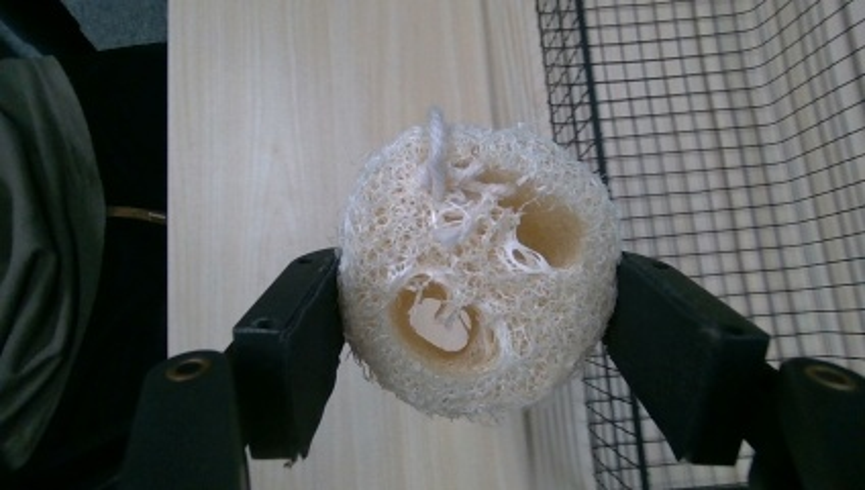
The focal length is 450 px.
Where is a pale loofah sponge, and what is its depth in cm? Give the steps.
Location: (478, 233)
Endpoints: (448, 414), (503, 132)
Size in pixels = √((503 − 448)² + (414 − 132)²) = 287 px
Actual size ≈ 5.6 cm
Depth = focal length × actual size / size in pixels = 450 × 5.6 / 287 = 8.8 cm
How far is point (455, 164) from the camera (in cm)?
8.6
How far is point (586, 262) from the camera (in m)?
0.086
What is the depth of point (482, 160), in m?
0.085
